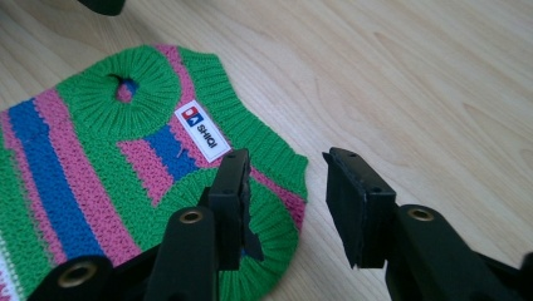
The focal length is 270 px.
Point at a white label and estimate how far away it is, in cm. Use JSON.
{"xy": [196, 122], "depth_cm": 15.6}
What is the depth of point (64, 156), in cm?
14.6
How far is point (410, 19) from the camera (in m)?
0.202
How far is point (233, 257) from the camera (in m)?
0.072
